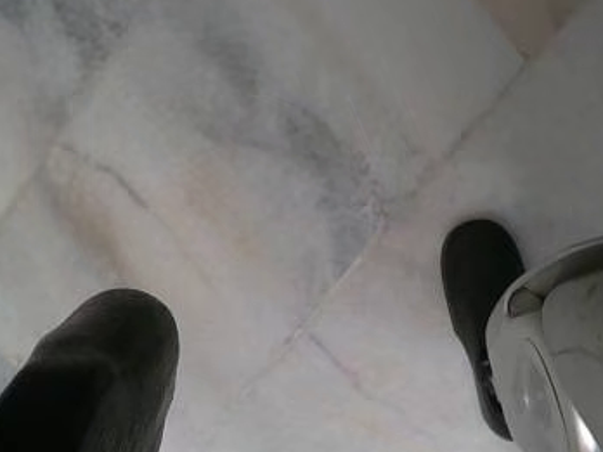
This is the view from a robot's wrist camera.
> What's the distance to the floor tiles at x=229, y=186 from the camera position?
About 59.1 centimeters
> How far does the surface at x=243, y=4 lie from the point of view of this shot?
About 57.9 centimeters
> the surface at x=208, y=307 further than 45 centimeters from cam
Yes
> So how far away from us is the surface at x=420, y=73 in this picture?
About 56.3 centimeters
> In three-dimensional space, how far apart are the surface at x=243, y=4 and the floor tiles at x=229, y=186?
About 14.3 centimeters
